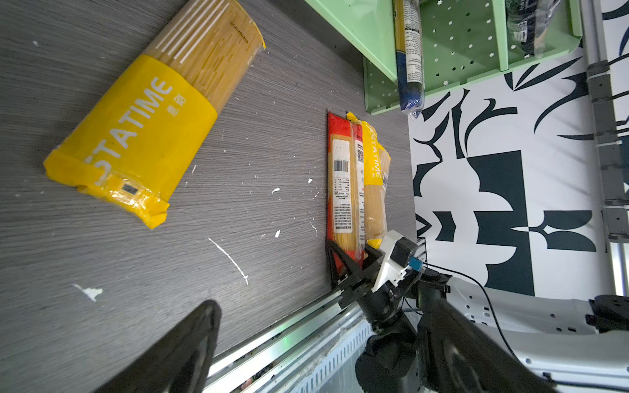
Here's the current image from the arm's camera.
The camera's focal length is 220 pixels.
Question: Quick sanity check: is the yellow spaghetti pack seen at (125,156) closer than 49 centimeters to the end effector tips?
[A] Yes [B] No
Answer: A

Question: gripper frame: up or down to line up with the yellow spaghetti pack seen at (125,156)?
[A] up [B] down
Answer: A

